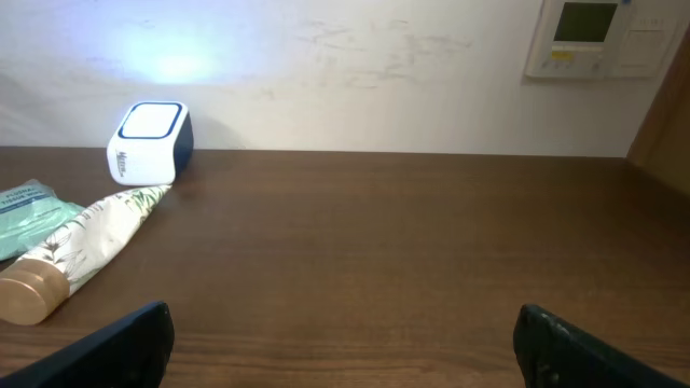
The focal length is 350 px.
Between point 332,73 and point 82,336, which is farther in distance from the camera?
point 332,73

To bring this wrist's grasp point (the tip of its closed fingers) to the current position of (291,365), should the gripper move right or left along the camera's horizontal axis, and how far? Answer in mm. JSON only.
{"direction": "left", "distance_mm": 38}

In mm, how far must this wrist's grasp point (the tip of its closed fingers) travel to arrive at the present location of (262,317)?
232

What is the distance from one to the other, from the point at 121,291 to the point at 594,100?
74.5 cm

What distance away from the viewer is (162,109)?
1.738ft

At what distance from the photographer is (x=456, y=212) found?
46.7cm

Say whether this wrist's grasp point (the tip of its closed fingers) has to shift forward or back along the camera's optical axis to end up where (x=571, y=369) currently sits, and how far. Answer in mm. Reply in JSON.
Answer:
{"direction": "back", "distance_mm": 22}

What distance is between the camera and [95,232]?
1.141 ft

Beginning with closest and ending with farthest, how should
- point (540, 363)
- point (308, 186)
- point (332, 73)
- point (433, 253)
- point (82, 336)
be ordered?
point (540, 363), point (82, 336), point (433, 253), point (308, 186), point (332, 73)

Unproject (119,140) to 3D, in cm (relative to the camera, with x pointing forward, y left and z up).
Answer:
(47.6, 30.6, 7.1)

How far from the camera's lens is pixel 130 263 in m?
0.357

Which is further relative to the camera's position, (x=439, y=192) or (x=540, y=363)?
(x=439, y=192)

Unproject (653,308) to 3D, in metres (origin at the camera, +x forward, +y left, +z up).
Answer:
(0.331, -0.298, -0.111)

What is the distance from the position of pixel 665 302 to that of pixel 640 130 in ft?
1.407

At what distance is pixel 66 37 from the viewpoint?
0.527 m

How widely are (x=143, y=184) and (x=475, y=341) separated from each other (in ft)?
1.516

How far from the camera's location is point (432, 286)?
0.346 metres

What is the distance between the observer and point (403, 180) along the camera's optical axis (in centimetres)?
54.3

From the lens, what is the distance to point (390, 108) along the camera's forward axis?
0.597 m

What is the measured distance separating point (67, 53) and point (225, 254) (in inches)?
17.50

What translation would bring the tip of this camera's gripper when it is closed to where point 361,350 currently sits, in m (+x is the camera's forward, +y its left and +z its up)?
(0.185, -0.016, -0.092)

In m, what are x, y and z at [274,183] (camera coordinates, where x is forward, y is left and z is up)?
(0.520, 0.100, 0.013)

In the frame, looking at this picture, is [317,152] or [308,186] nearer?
[308,186]

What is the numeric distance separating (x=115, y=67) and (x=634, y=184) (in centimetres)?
85.7

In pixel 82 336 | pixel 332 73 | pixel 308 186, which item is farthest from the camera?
pixel 332 73

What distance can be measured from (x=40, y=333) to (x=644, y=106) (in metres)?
0.884

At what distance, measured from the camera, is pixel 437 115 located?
1.987ft
